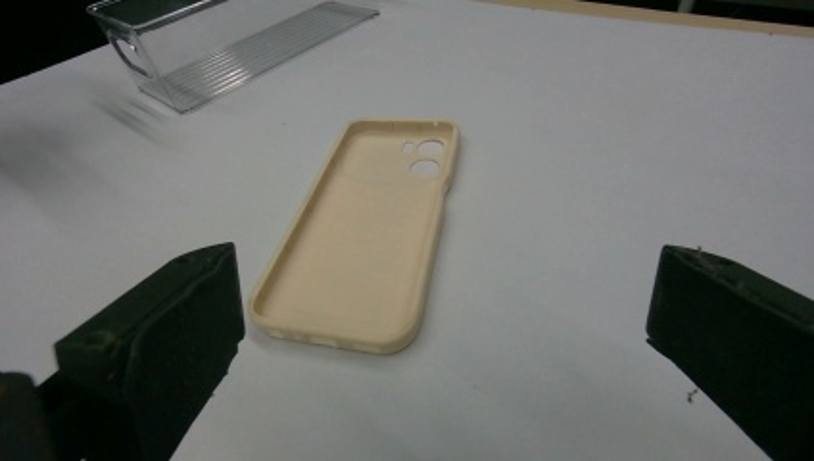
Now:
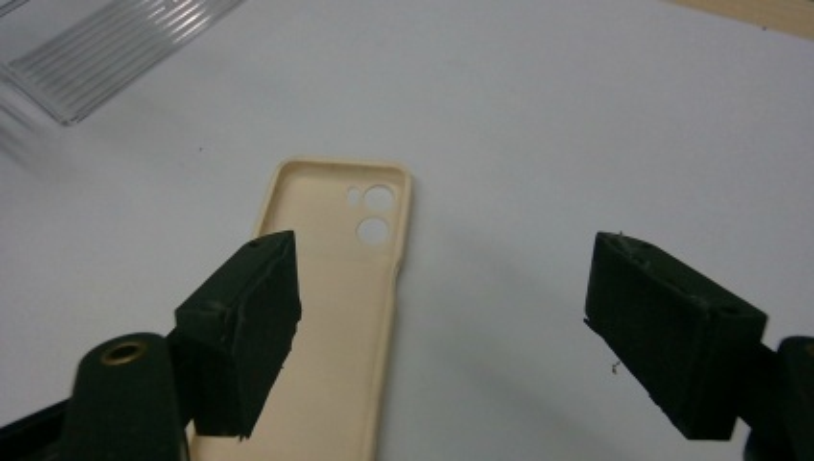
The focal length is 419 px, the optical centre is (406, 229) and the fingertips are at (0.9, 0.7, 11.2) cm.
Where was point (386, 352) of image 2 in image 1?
[433, 244]
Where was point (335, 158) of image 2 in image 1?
[394, 119]
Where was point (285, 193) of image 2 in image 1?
[350, 146]
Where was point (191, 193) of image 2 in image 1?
[273, 149]
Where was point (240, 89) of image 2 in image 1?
[321, 87]
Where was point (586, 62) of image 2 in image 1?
[614, 63]
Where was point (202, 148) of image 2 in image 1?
[285, 123]
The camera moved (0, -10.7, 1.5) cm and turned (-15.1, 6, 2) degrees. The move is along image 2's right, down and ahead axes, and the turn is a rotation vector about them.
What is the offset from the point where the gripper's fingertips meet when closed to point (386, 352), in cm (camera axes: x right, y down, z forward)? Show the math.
Same point in image 1: (433, 244)
Lens distortion: small
Corrected for the turn = (433, 244) rotated by (15.1, -6, -2) degrees = (388, 132)
Disparity in y = 132 - 352 = -220 px
Pixels from centre = 132 - 229 = -97 px
Depth = (focal length · move down - pixels from centre · move ahead) / disparity = (419 · (-10.7) - (-97) · 1.5) / (-220) = (-4483.3 - (-145.5)) / (-220) = -4337.8 / (-220) = 19.7 cm
Right of the camera = (x - centre x) · depth / focal length = (386 - 406) · 19.7 / 419 = -0.9 cm
Down from the camera = (y - centre y) · depth / focal length = (352 - 229) · 19.7 / 419 = 5.8 cm
From the fingertips = (right, down, depth) - fingertips = (-0.9, 5.8, 19.7) - (0.9, 0.7, 11.2) = (-1.8, 5.1, 8.5) cm
Between the fingers? no
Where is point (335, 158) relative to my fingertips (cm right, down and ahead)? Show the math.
Same point in image 1: (394, 119)
Lens distortion: small
Corrected for the turn = (394, 119) rotated by (15.1, -6, -2) degrees = (339, -12)
Disparity in y = -12 - 158 = -170 px
Pixels from centre = -12 - 229 = -241 px
Depth = (focal length · move down - pixels from centre · move ahead) / disparity = (419 · (-10.7) - (-241) · 1.5) / (-170) = (-4483.3 - (-361.5)) / (-170) = -4121.8 / (-170) = 24.2 cm
Right of the camera = (x - centre x) · depth / focal length = (335 - 406) · 24.2 / 419 = -4.1 cm
Down from the camera = (y - centre y) · depth / focal length = (158 - 229) · 24.2 / 419 = -4.1 cm
From the fingertips = (right, down, depth) - fingertips = (-4.1, -4.1, 24.2) - (0.9, 0.7, 11.2) = (-5.0, -4.8, 13.0) cm
Between the fingers? no
